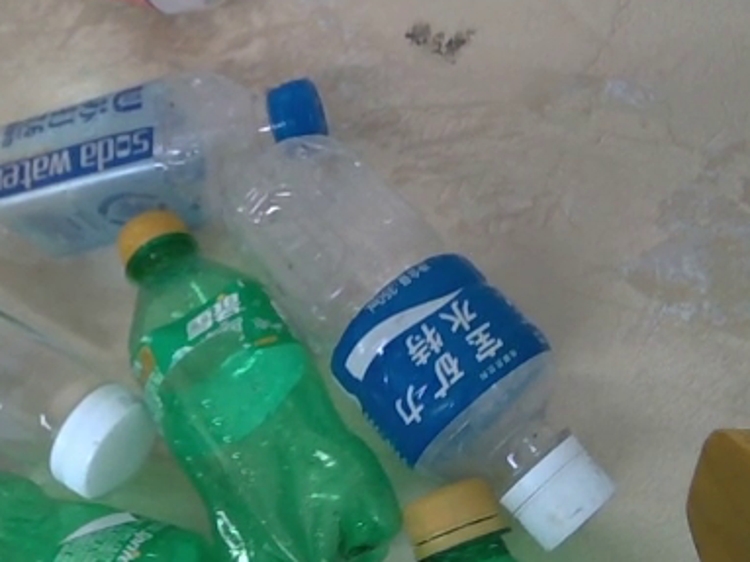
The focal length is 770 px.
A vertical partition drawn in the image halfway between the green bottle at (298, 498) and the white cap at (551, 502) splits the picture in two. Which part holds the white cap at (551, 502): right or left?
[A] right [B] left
[A]

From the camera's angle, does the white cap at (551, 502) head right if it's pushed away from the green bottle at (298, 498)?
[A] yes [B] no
[A]

